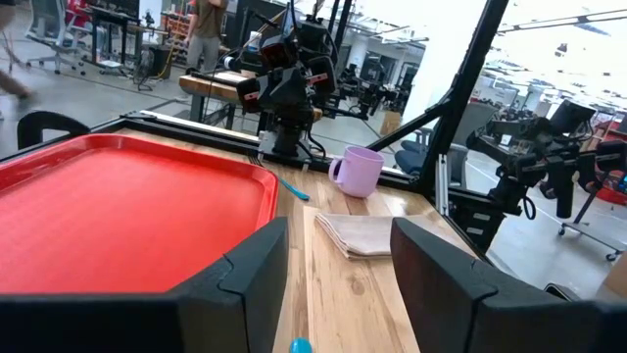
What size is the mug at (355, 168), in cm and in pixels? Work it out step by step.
Real size ≈ 10.5 cm
Edges: (347, 193), (362, 147)
Size in pixels = sqrt((362 - 347)^2 + (193 - 147)^2) = 48 px
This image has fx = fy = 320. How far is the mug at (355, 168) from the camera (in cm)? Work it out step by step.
Depth = focal length * real size / size in pixels = 320 * 10.5 / 48 = 70.0 cm
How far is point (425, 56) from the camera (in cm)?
413.1
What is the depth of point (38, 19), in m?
4.196
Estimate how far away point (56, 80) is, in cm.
383.4
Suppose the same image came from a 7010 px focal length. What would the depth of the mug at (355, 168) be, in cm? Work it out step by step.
Depth = focal length * real size / size in pixels = 7010 * 10.5 / 48 = 1533.4 cm
